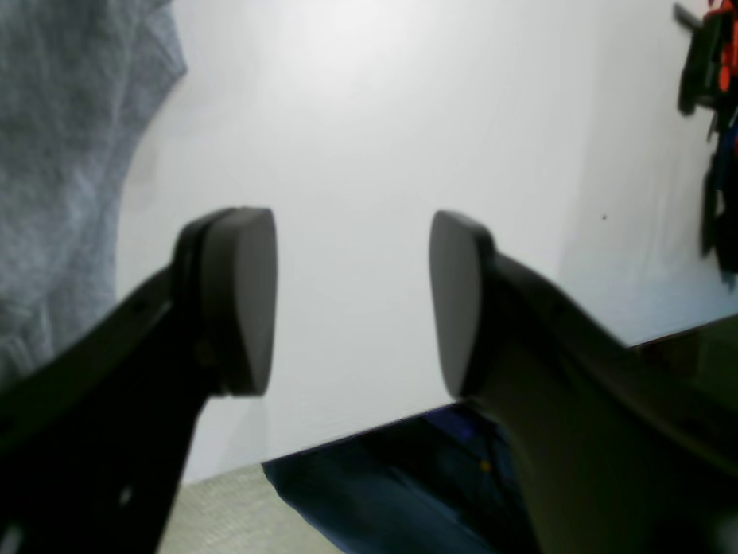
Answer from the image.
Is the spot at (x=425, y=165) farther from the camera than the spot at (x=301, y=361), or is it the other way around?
the spot at (x=425, y=165)
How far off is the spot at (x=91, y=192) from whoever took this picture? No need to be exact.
around 0.14 meters
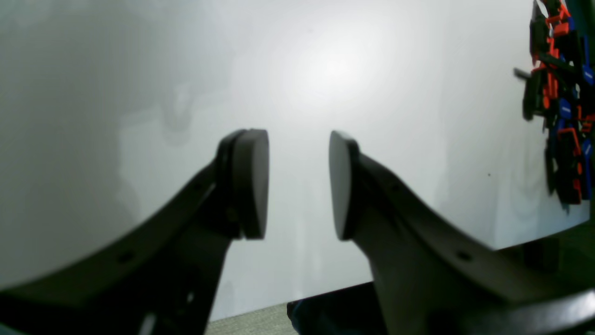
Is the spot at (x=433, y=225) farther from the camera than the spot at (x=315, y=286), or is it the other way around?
the spot at (x=315, y=286)
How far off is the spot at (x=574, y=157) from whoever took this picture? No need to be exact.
around 0.46 meters
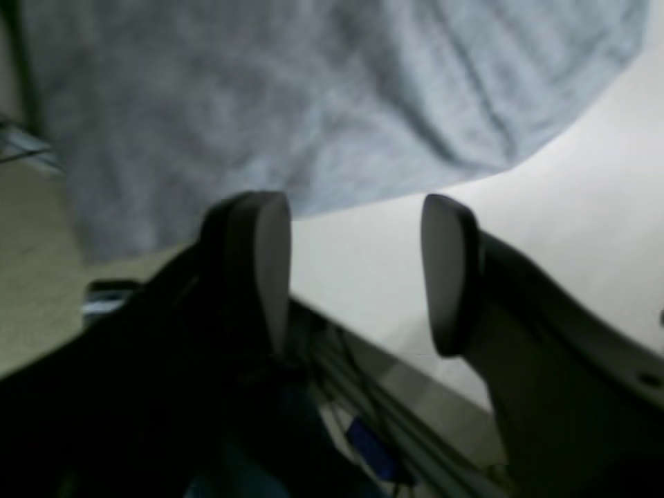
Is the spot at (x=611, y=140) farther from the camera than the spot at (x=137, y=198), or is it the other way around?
the spot at (x=611, y=140)
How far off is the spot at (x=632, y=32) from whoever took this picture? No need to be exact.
around 0.27 meters
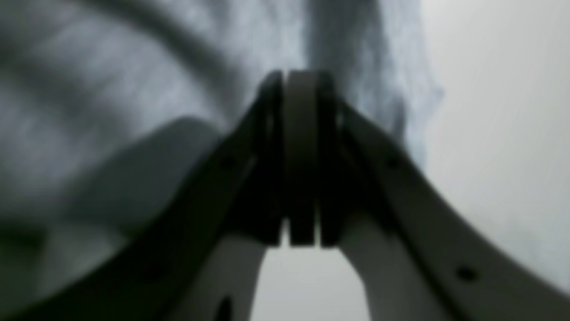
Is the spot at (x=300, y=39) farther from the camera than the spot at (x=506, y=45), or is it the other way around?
the spot at (x=506, y=45)
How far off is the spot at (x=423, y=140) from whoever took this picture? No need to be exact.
around 0.17 meters
